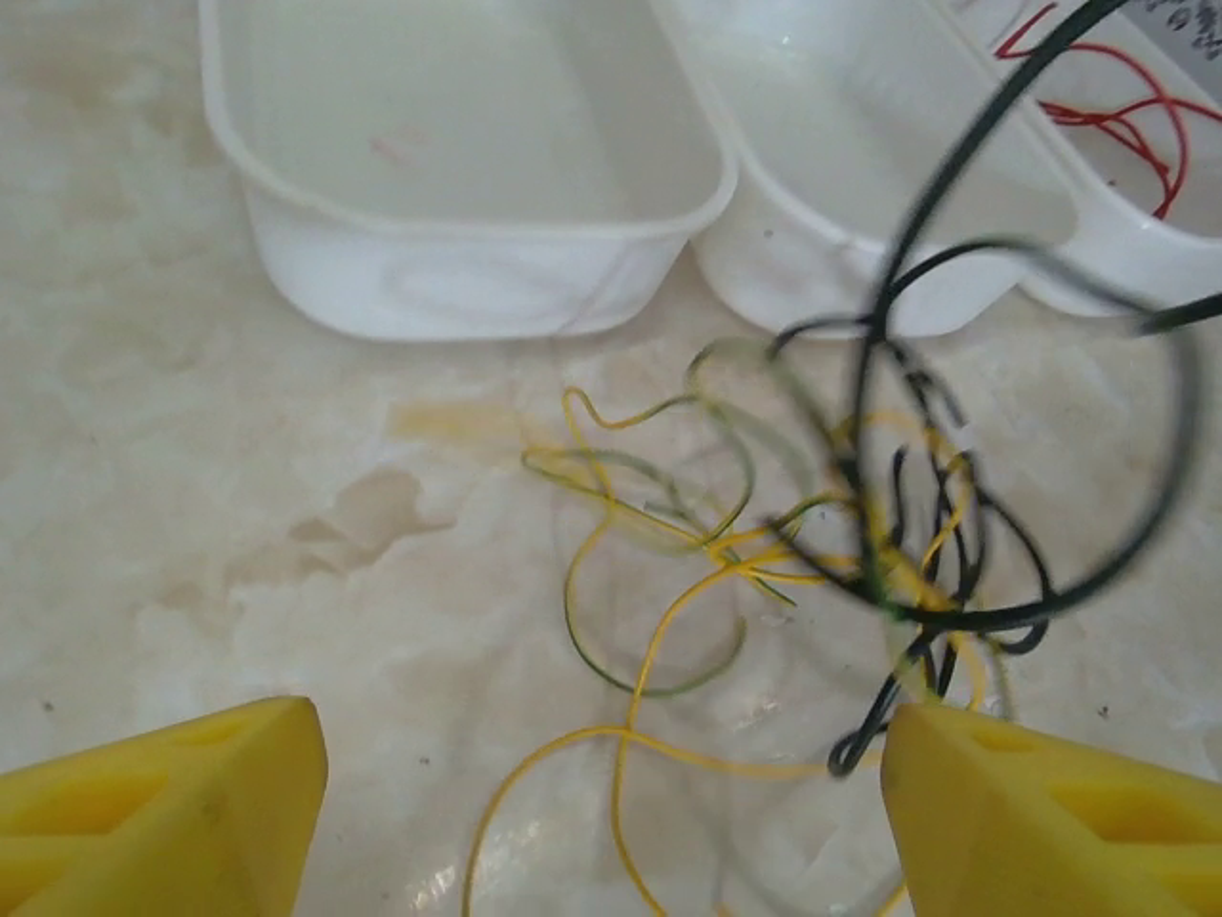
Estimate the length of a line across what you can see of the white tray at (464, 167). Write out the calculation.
Actual size ≈ 14.9 cm
Opposite edges: (239, 170), (732, 170)
Apparent size = 732 - 239 = 493 px
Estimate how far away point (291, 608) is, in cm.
20.1
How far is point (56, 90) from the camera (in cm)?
27.2
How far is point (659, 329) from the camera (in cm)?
29.3
